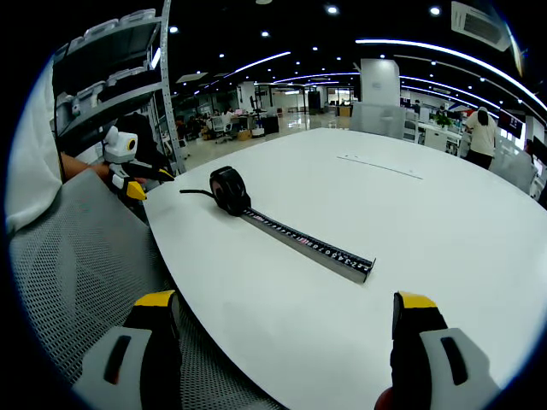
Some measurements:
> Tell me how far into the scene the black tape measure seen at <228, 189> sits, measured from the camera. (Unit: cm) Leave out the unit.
32.2
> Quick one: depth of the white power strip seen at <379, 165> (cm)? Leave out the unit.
51.5
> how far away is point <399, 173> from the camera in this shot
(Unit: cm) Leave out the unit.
45.3
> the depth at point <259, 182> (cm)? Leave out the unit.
46.7
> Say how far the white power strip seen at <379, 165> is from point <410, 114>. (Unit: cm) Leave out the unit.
255.3
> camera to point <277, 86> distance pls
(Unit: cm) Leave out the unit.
554.1
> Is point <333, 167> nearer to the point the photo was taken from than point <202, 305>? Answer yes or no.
No
